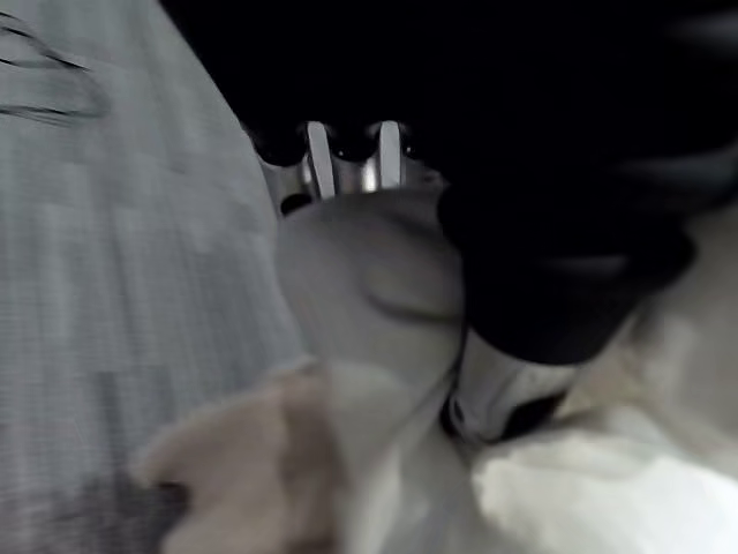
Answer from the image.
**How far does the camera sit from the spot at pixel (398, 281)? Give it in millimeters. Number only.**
89

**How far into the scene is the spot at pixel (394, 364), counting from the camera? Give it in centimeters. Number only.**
9.2

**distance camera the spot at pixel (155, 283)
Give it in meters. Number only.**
0.574

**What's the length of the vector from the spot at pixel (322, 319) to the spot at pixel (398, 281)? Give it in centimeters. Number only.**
2.4

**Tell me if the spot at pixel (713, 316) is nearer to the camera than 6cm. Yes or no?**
No

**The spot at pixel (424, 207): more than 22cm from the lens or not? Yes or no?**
No

